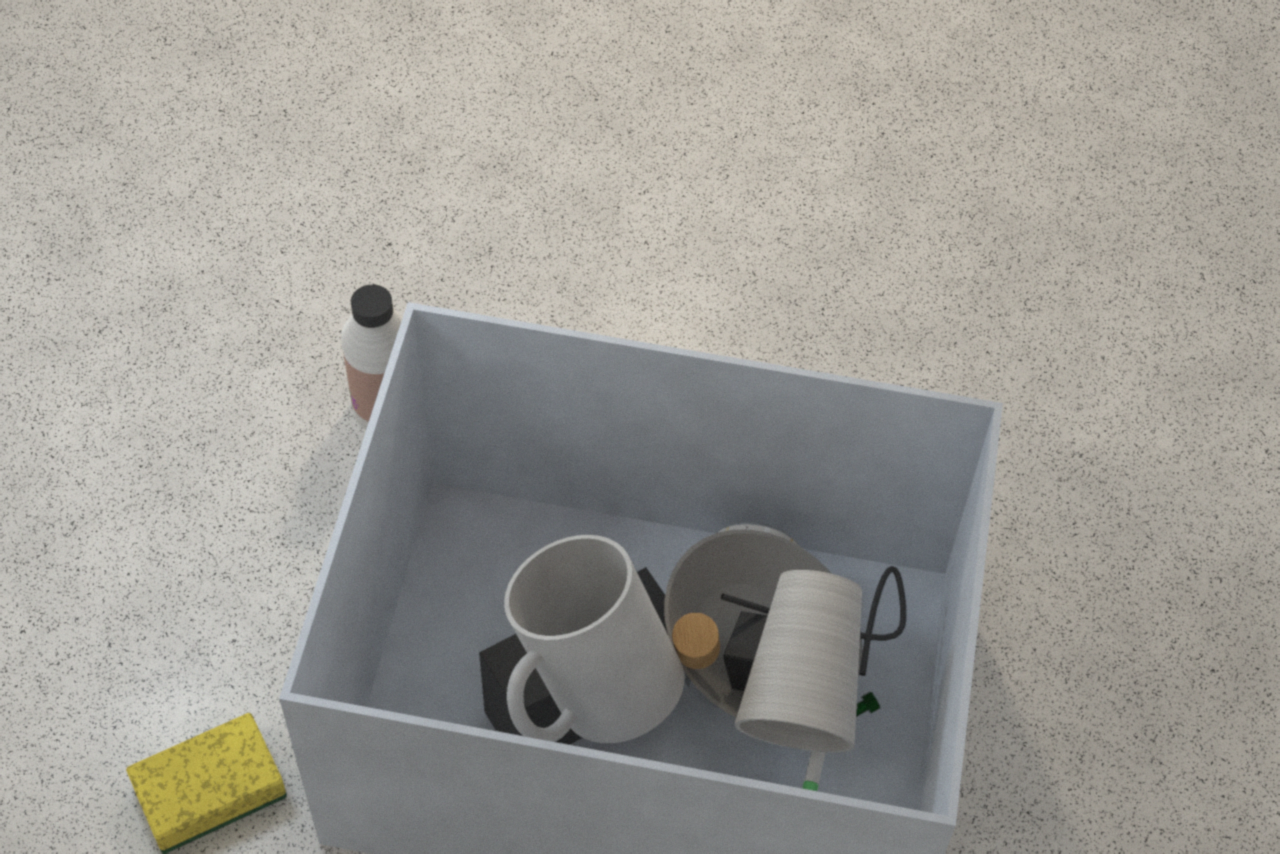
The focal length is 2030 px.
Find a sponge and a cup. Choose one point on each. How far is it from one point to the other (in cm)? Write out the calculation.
Sponge: pixel (206, 782), depth ≈ 136.6 cm
Cup: pixel (806, 665), depth ≈ 125.4 cm
Offset across the image ≈ 40.6 cm
Depth offset = 136.6 − 125.4 = 11.2 cm
Straight-line distance = √(offset across the image² + depth offset²) = √(40.6² + 11.2²) = 42.1 cm
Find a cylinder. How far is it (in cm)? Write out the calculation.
Pixel: (696, 640)
Opposite edges: (696, 613), (696, 668)
Apparent size = 668 − 613 = 55 px
Real size ≈ 3.5 cm
Distance = focal length × real size ÷ apparent size = 2030 × 3.5 ÷ 55 = 129.2 cm
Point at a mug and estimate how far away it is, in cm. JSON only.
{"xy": [599, 660], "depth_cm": 123.8}
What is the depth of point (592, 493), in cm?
150.2
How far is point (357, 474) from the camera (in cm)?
128.0
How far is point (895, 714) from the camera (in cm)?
143.5
